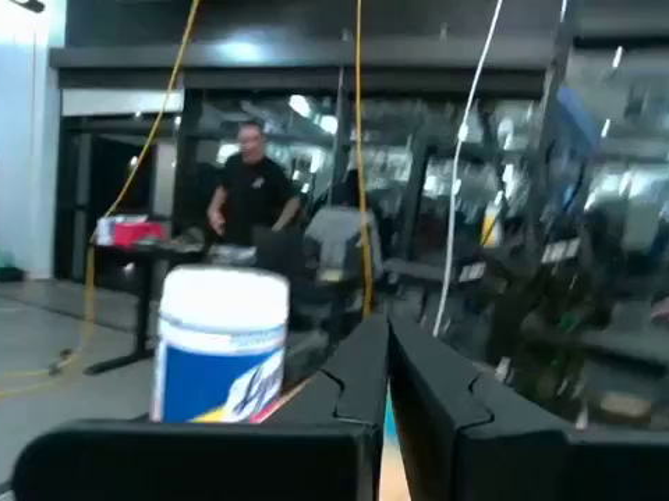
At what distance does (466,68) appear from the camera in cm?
358.7

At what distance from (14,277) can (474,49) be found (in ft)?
17.071

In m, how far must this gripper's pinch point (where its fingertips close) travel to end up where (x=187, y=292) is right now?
0.280

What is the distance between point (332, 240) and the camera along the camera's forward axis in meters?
3.888

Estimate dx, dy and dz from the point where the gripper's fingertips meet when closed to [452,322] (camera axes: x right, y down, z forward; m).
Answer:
(0.322, 0.183, 1.161)

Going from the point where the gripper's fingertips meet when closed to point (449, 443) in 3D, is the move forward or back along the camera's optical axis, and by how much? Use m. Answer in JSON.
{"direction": "back", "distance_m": 0.047}

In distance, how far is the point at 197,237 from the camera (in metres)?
3.018

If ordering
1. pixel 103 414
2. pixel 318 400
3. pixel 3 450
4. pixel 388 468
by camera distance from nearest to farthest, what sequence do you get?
pixel 318 400 < pixel 388 468 < pixel 3 450 < pixel 103 414

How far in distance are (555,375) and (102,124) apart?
209.39 inches

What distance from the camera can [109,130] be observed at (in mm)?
4888

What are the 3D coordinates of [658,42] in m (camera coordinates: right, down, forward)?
(2.289, -1.472, 3.127)

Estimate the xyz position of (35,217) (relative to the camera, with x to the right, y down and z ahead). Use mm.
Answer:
(-3311, -361, 5021)

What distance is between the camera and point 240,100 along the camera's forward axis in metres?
4.453

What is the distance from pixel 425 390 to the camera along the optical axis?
0.072 m

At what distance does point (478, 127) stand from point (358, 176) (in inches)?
42.53

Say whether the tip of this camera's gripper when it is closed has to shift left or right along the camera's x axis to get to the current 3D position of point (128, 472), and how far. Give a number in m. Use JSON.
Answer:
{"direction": "left", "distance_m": 0.029}

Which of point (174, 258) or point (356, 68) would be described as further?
point (356, 68)

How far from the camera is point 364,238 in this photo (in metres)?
3.737

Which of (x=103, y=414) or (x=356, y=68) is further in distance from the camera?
(x=356, y=68)

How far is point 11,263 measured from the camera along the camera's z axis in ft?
16.197

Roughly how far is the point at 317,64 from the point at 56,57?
3.081 metres

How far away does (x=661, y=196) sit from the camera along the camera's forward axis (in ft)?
10.460

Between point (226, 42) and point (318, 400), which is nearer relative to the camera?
point (318, 400)

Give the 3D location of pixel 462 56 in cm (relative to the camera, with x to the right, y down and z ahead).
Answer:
(100.8, -153.4, 354.4)

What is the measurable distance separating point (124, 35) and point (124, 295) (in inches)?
107.28

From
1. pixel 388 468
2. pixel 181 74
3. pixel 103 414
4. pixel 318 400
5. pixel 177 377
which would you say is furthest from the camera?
pixel 181 74

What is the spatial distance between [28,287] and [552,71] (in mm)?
5414
